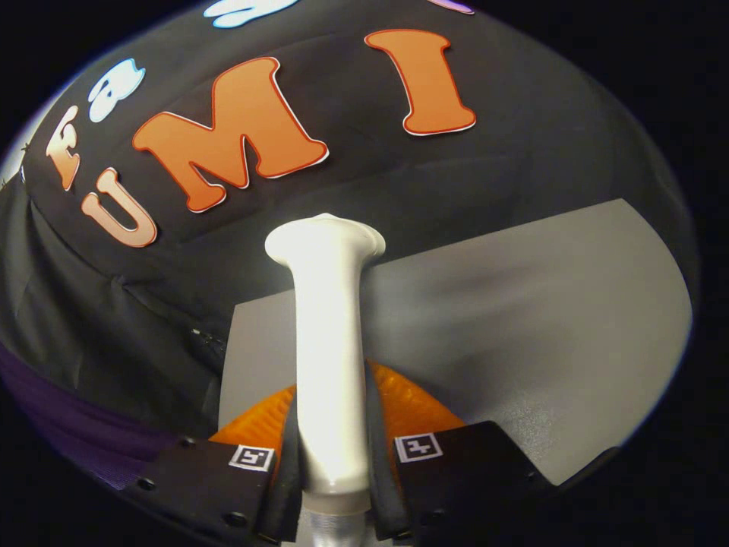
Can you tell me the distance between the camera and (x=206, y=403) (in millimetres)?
962

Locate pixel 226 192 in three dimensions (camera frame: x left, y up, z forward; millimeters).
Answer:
(298, 211, 462)

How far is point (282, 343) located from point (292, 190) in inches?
16.28

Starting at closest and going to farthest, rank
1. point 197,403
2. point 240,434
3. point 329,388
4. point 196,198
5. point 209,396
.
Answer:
point 240,434 < point 329,388 < point 196,198 < point 197,403 < point 209,396

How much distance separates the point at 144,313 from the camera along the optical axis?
0.727 m

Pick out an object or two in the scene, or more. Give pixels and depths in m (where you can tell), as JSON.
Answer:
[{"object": "white garment steamer", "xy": [328, 334], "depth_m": 0.124}, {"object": "black cloth wall", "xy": [527, 152]}, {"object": "grey tabletop", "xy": [527, 318], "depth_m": 0.162}]

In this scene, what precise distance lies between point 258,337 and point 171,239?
580 millimetres

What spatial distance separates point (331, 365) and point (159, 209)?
0.649 m

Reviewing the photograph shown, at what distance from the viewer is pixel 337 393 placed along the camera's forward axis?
100 millimetres

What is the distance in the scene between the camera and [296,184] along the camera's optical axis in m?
0.486

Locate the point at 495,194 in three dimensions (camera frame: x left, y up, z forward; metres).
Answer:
(-0.342, 0.234, 0.548)

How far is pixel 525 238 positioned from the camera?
21.7cm

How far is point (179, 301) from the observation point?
0.800 m

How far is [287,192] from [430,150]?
0.328m

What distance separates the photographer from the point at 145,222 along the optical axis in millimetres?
468

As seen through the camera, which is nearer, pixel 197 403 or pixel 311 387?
pixel 311 387

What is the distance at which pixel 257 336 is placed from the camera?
0.208 metres

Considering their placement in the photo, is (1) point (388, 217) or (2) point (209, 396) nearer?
(1) point (388, 217)
